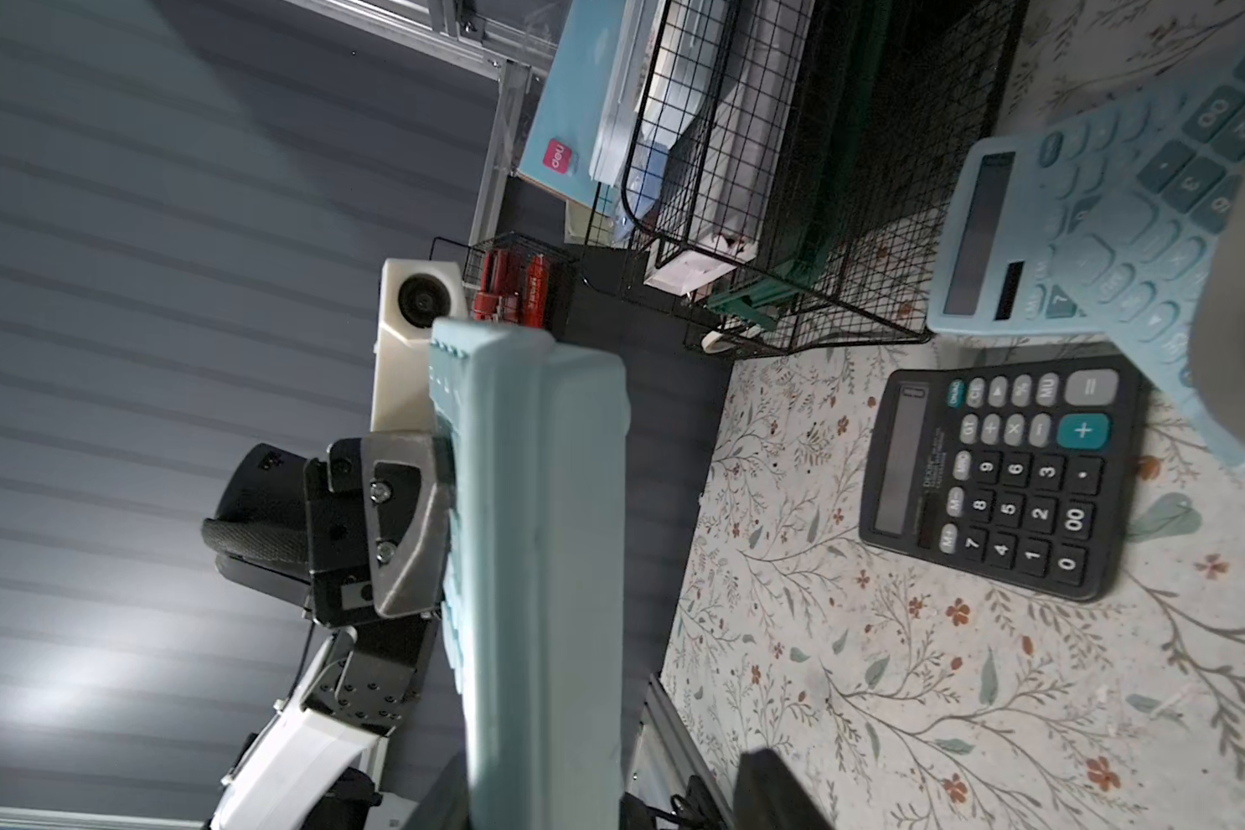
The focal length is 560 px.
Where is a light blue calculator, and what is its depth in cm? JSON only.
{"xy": [1089, 213], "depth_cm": 30.2}
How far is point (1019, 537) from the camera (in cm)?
31.1
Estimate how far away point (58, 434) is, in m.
0.729
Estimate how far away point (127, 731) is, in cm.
77.8
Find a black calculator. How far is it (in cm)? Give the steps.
Location: (999, 447)
Edge pixels: (872, 437), (1132, 484)
Size in pixels = √((1132 − 872)² + (484 − 437)²) = 264 px
Actual size ≈ 14.8 cm
Depth = focal length × actual size ÷ size in pixels = 560 × 14.8 ÷ 264 = 31.4 cm
